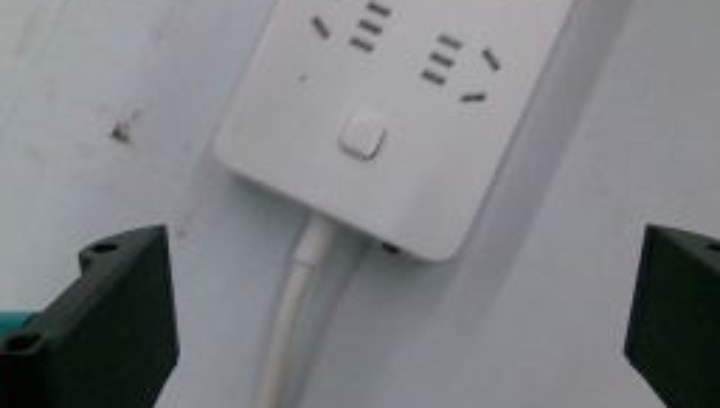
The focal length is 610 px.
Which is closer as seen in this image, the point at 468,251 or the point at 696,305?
the point at 696,305

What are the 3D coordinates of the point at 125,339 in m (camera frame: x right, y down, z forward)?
(-0.034, 0.020, 0.086)

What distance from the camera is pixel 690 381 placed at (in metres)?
0.091

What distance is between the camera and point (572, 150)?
227mm

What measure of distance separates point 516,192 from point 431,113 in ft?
0.162

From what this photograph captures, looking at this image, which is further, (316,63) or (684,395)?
(316,63)

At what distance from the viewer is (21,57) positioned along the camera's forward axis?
0.745 ft

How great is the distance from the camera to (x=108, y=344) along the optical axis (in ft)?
0.265

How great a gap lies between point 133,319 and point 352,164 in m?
0.115

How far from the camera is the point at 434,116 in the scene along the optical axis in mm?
199

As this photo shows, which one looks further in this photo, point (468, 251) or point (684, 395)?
point (468, 251)

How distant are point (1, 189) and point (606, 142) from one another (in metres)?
0.223

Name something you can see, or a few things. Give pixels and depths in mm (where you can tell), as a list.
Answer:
- power strip [414, 71]: 200 mm
- white cord [279, 367]

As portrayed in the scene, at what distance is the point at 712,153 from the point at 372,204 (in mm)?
132

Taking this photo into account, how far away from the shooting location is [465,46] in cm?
20.2

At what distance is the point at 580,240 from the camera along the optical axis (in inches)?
8.77

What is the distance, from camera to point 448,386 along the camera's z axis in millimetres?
215

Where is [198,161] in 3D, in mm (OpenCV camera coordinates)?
(-59, -15, 224)
